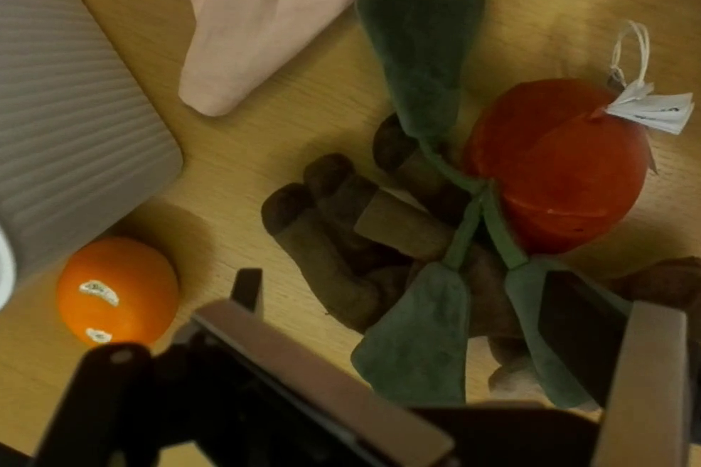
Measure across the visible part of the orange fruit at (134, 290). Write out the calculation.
Physical size ≈ 7.5 cm
Opposite edges: (55, 292), (180, 290)
Apparent size = √((180 − 55)² + (292 − 290)²) = 125 px
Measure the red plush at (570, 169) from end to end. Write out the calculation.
Physical size ≈ 7.3 cm
Opposite edges: (511, 89), (613, 227)
Apparent size = √((613 − 511)² + (227 − 89)²) = 172 px
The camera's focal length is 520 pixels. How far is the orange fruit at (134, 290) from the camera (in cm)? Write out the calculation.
Depth = focal length × physical size ÷ apparent size = 520 × 7.5 ÷ 125 = 31.2 cm
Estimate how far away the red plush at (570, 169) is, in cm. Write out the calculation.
Depth = focal length × physical size ÷ apparent size = 520 × 7.3 ÷ 172 = 22.1 cm
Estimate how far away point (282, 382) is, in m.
0.088
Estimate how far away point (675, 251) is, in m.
0.277
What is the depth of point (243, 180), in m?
0.326
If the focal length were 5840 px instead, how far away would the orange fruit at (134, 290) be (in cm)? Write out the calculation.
Depth = focal length × physical size ÷ apparent size = 5840 × 7.5 ÷ 125 = 350.4 cm
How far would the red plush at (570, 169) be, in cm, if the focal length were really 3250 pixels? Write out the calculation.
Depth = focal length × physical size ÷ apparent size = 3250 × 7.3 ÷ 172 = 137.9 cm
